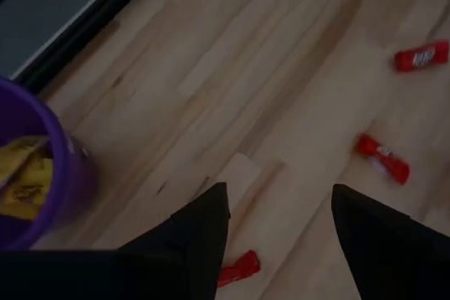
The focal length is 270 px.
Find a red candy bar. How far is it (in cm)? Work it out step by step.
Pixel: (429, 55)
Opposite edges: (395, 63), (448, 50)
Size in pixels = sqrt((448 - 395)**2 + (63 - 50)**2) = 55 px
Physical size ~ 7.8 cm
Distance = focal length * physical size / size in pixels = 270 * 7.8 / 55 = 38.3 cm
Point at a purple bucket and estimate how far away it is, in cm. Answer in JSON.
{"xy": [22, 116], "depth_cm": 26.8}
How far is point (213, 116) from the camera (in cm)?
37.2
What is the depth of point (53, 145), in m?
0.217
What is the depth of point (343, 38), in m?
0.416
